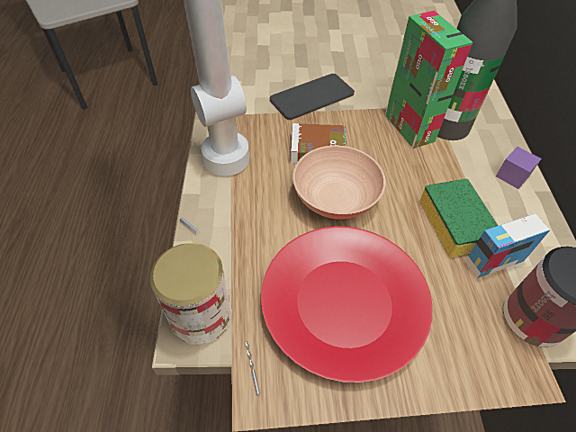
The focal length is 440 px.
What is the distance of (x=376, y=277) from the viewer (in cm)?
56.2

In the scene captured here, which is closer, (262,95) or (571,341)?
(571,341)

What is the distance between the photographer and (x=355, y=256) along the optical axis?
57.8 cm

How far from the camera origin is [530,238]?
525mm

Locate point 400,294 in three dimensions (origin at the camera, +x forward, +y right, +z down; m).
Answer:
(0.543, 0.140, 0.098)

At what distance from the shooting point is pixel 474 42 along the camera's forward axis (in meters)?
0.59

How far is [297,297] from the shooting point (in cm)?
54.4

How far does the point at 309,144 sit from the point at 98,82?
2.08 m

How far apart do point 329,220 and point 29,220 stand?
161.6 cm

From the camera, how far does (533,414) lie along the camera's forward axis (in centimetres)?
107.1

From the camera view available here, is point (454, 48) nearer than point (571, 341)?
No

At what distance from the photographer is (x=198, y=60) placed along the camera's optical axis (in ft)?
1.76

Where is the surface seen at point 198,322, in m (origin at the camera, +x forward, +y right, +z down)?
(0.459, -0.094, 0.112)

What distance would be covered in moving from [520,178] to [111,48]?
2.54m

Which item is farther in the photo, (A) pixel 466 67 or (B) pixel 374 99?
(B) pixel 374 99

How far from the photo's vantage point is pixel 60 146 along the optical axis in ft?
6.74

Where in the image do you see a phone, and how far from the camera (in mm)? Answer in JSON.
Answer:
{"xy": [311, 96], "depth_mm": 781}

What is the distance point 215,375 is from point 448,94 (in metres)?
1.15

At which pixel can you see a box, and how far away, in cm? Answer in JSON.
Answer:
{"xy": [506, 245], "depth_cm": 51.2}
